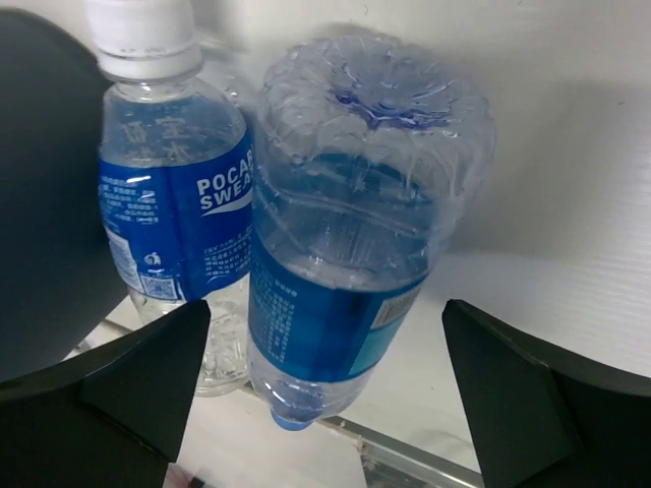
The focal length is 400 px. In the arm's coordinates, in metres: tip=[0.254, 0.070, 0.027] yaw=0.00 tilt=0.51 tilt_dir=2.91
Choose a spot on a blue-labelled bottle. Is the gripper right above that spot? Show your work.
Blue-labelled bottle: pixel (349, 223)
Spot straight below the gripper: (325, 307)
Offset right in the image ≈ 0.013 m
Offset up in the image ≈ 0.051 m
Image right, in the arm's axes = (cos(yaw), sin(yaw)) = (cos(0.00), sin(0.00)) = (1.000, 0.000)
Image up, in the arm's axes = (-sin(yaw), cos(yaw)) = (0.000, 1.000)
Move = offset right * image right + offset up * image up = 0.013 * (1.000, 0.000) + 0.051 * (0.000, 1.000) = (0.013, 0.051) m
New position = tip + move = (0.254, 0.070) + (0.013, 0.051) = (0.267, 0.121) m
Length of the move = sqrt(0.013^2 + 0.051^2) = 0.053 m
Lined up (within 0.02 m)? 0.053 >= 0.02, so no
